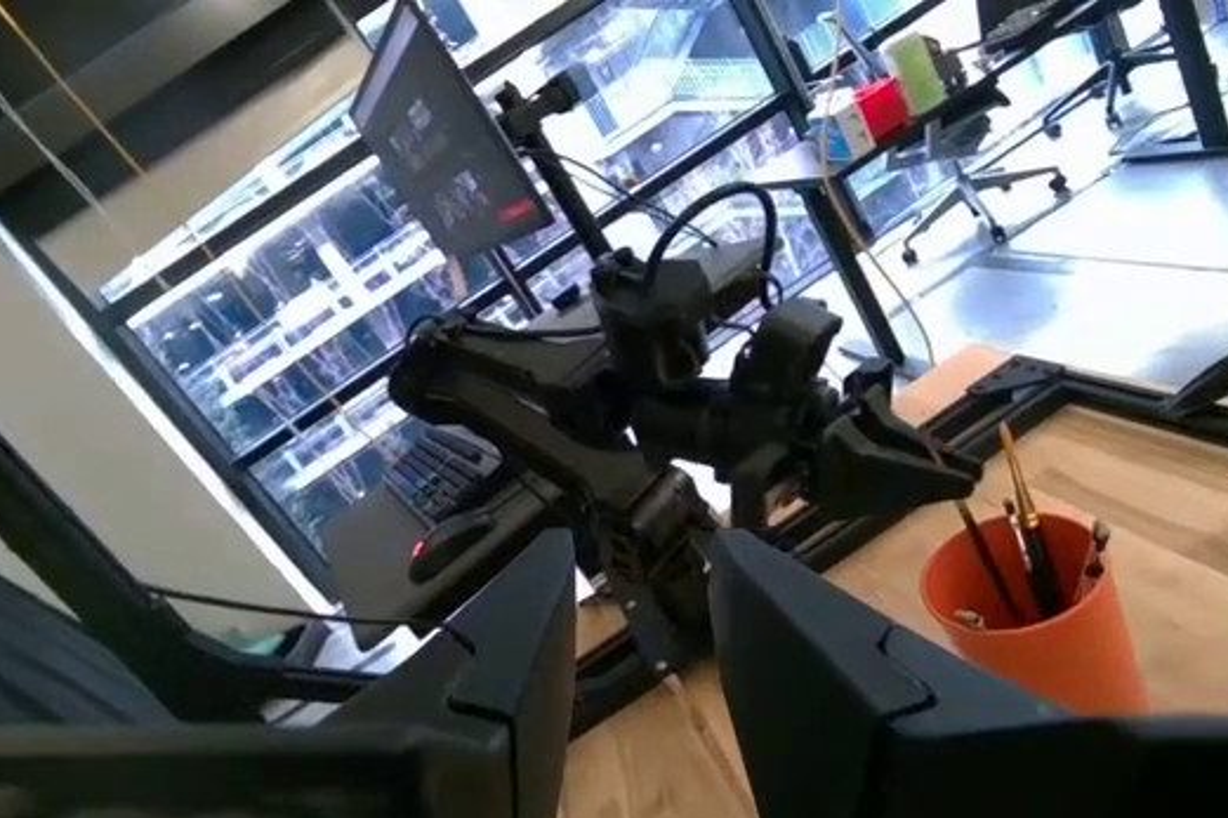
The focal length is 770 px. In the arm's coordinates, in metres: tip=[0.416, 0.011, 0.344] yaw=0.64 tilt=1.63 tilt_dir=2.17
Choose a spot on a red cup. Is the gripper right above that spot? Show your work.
Red cup: pixel (1066, 656)
Where the gripper would land: below the image
Gap right in the image ≈ 0.092 m
Gap up in the image ≈ 0.203 m
Image right, in the arm's axes = (cos(yaw), sin(yaw)) = (cos(0.64), sin(0.64)) = (0.802, 0.597)
Image up, in the arm's axes = (-sin(yaw), cos(yaw)) = (-0.597, 0.802)
Move = gap right · image right + gap up · image up = 0.092 · (0.802, 0.597) + 0.203 · (-0.597, 0.802) = (-0.047, 0.218) m
New position = tip + move = (0.416, 0.011) + (-0.047, 0.218) = (0.369, 0.229) m
Length of the move = √((-0.047)² + 0.218²) = 0.223 m
Lined up (within 0.02 m)? 0.223 ≥ 0.02, so no
